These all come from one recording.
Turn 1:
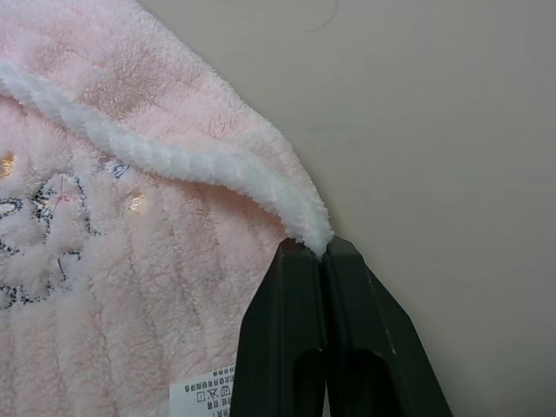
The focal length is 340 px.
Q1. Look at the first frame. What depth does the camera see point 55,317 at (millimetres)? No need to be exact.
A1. 95 mm.

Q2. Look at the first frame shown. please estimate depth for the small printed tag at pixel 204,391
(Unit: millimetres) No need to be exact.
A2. 81 mm.

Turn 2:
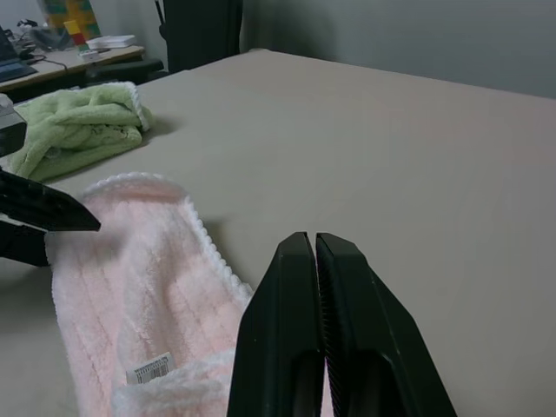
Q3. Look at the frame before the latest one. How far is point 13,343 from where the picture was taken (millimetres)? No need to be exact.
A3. 91 mm.

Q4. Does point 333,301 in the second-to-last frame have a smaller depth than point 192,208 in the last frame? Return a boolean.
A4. True

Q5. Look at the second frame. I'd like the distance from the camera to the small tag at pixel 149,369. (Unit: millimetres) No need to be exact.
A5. 173 mm.

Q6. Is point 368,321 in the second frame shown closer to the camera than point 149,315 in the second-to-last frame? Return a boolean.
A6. True

